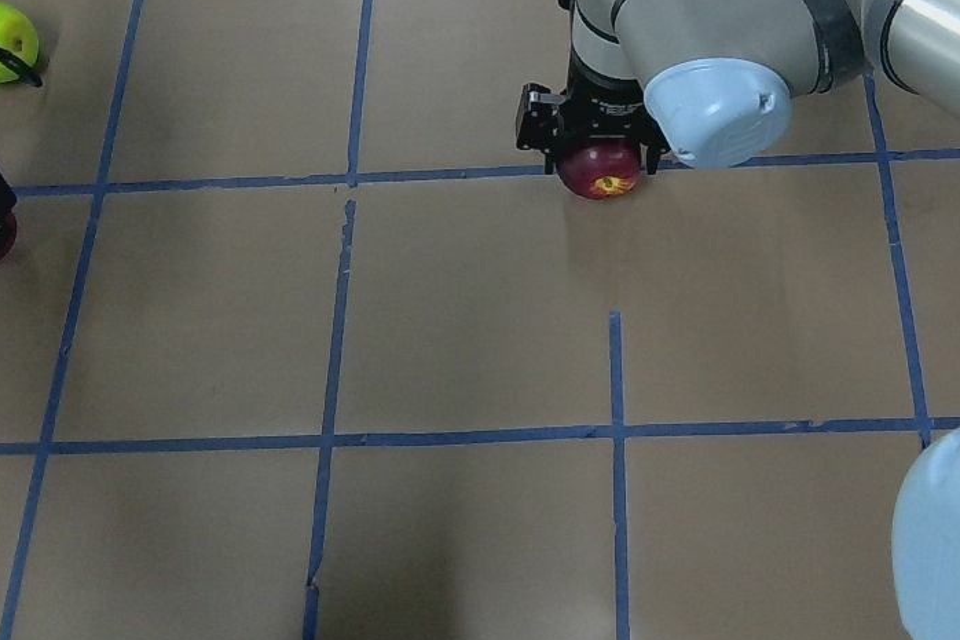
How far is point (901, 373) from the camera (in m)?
0.797
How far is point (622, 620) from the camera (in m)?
0.723
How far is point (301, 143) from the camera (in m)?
0.910
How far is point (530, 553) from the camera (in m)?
0.749
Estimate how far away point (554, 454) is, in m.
0.779
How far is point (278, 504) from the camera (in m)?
0.775
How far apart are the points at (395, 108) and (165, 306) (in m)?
0.272
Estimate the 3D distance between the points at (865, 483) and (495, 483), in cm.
29.4
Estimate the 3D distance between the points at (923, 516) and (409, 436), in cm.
60.3
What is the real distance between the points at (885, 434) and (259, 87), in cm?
65.6
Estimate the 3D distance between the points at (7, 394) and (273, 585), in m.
0.299
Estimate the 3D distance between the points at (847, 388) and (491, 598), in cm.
32.9
